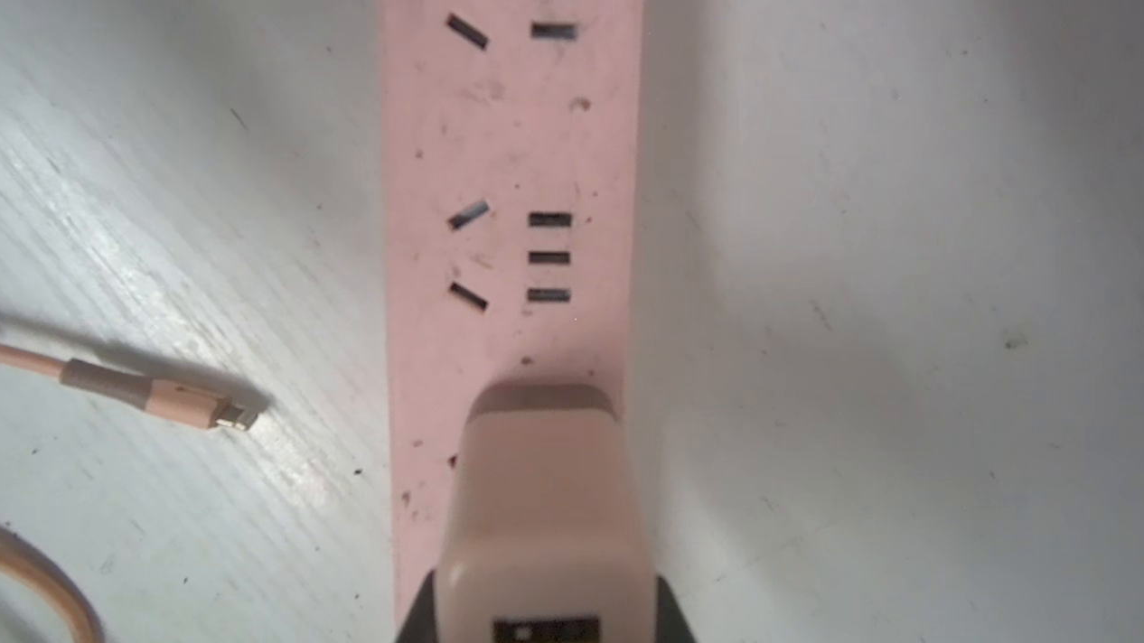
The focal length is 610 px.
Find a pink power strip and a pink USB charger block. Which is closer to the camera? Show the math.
Pink power strip: at (509, 102), depth ~ 8.7 cm
Pink USB charger block: at (541, 541), depth ~ 6.5 cm
Compare the depths: 6.5 < 8.7
Closer: pink USB charger block
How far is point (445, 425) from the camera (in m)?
0.10
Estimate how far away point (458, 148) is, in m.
0.09
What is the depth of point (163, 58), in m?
0.11
